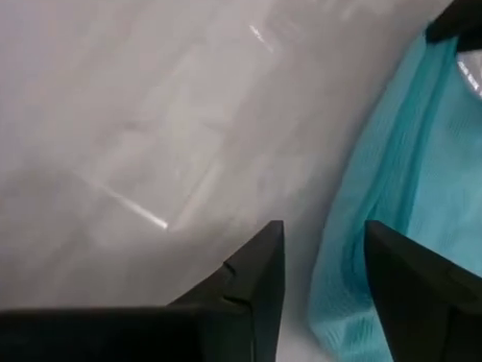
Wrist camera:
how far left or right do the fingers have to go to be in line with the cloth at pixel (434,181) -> right by 7.4 cm
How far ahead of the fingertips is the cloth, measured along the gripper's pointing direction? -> approx. 9.0 cm
